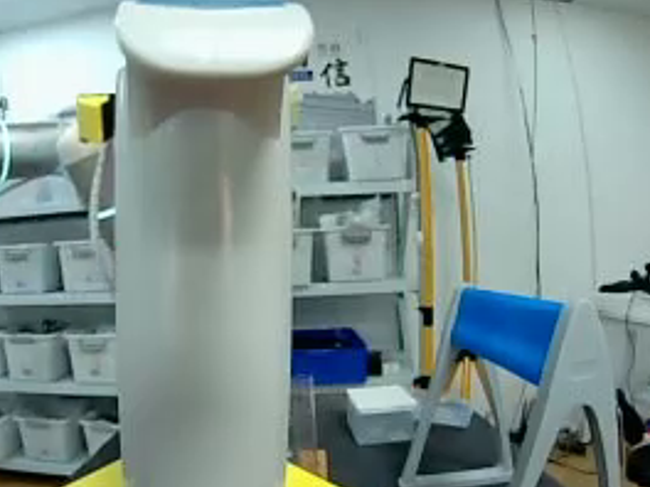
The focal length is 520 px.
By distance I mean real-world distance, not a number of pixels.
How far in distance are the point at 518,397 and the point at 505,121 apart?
1.535 metres

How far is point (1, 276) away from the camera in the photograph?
2.096 meters

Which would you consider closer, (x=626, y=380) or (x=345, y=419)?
(x=345, y=419)

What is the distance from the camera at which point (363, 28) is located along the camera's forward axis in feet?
9.143

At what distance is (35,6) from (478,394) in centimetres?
332.4

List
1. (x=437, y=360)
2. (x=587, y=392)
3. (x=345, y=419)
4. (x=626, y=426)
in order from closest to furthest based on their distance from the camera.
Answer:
1. (x=587, y=392)
2. (x=437, y=360)
3. (x=345, y=419)
4. (x=626, y=426)

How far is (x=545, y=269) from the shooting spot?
282.0cm

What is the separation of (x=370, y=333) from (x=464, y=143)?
108.8cm

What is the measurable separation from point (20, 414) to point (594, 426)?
100.62 inches

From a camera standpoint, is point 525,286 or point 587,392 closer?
point 587,392

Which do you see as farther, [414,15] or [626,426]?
[414,15]

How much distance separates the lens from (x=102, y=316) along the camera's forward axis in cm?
251.4

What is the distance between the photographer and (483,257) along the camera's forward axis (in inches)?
109.03

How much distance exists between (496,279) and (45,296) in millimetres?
2303

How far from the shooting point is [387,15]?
280.3cm

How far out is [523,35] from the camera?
287.1cm

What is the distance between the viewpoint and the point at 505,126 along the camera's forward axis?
2.821m

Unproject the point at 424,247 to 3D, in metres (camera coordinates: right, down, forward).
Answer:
(0.410, 0.012, 2.105)

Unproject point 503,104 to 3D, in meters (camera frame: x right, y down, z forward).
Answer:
(1.062, -0.796, 2.828)

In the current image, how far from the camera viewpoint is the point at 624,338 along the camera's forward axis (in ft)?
9.104

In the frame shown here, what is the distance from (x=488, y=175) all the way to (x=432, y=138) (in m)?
0.540

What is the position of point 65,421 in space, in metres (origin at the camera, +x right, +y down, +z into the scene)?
(-1.175, 0.832, 2.082)

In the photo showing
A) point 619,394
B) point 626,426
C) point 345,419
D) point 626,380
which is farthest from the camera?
point 626,380
